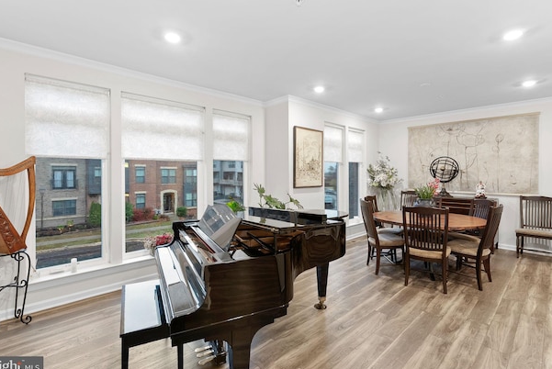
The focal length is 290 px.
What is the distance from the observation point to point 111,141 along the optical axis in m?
3.40

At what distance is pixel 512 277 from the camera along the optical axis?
12.8ft

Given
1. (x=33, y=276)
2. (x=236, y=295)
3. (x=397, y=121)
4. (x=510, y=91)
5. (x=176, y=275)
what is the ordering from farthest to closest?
(x=397, y=121)
(x=510, y=91)
(x=33, y=276)
(x=176, y=275)
(x=236, y=295)

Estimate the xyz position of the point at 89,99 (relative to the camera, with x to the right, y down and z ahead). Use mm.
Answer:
(-2117, -966, 3253)

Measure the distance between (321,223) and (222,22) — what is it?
1920mm

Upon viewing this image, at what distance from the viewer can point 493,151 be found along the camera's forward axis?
17.6 ft

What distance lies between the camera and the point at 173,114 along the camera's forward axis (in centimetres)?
394

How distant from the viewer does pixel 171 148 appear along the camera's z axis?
12.9 feet

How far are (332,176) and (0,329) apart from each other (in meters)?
5.09

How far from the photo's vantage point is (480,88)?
168 inches

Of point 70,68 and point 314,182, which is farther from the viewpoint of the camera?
point 314,182

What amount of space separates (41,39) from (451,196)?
648 centimetres

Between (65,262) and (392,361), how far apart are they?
343 cm

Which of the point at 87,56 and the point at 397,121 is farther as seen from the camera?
the point at 397,121

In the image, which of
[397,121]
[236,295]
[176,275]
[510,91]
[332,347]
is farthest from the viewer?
[397,121]

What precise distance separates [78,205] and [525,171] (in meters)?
6.89

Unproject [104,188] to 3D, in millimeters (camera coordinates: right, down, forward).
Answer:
(-2058, 48, 3449)

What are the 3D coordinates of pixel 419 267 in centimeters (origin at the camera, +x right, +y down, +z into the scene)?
(213, 123, 434)

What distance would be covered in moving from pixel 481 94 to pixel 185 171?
4709mm

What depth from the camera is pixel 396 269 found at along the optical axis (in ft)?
13.9

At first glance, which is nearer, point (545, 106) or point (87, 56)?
point (87, 56)

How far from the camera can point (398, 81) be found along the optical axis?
3.93 metres

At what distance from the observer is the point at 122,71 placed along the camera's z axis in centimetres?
341
